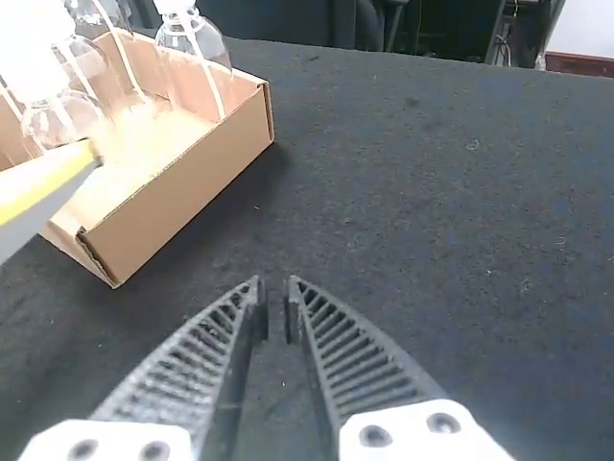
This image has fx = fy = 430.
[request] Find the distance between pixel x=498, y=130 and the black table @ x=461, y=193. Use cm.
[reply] 7.2
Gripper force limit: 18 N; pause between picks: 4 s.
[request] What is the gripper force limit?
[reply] The gripper force limit is 18 N.
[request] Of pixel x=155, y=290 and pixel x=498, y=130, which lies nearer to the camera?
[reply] pixel x=155, y=290
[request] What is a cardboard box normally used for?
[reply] It is normally used for holding, storing or carrying things.
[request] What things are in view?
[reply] Cardboard box, clear bottles with tubes, gripper fingers, yellow-and-white object
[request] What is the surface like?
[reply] It is a dark, speckled, flat surface.
